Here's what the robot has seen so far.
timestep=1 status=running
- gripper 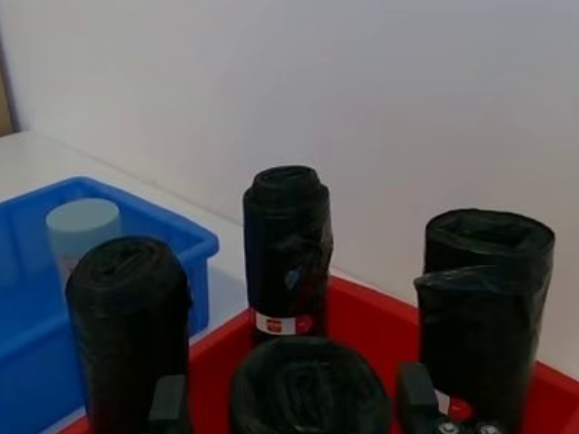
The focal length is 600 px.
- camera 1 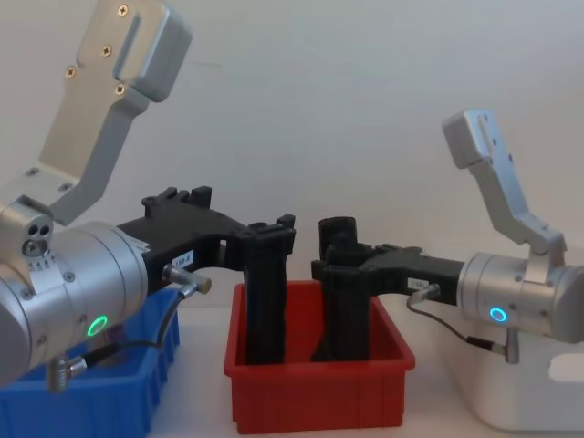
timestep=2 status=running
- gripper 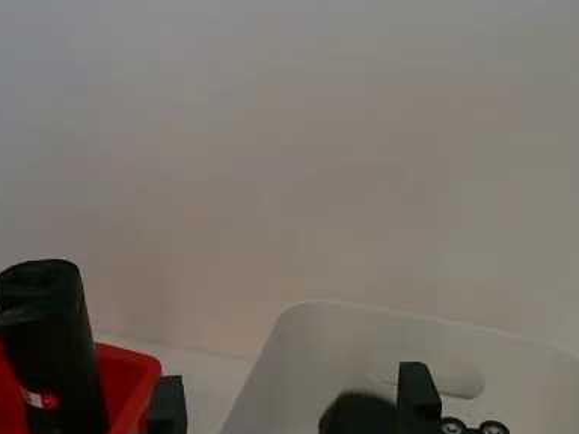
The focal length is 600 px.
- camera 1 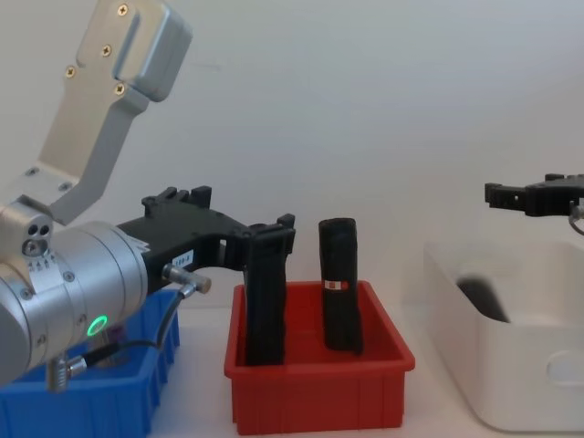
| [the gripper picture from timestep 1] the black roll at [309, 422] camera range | 14.7 centimetres |
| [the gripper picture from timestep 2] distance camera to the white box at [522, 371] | 37.0 centimetres |
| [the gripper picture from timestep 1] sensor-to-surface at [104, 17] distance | 59.6 centimetres |
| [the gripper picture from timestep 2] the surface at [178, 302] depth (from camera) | 50.5 centimetres |
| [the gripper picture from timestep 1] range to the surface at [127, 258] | 20.6 centimetres |
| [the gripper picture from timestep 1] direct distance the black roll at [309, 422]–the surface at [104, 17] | 55.2 centimetres |
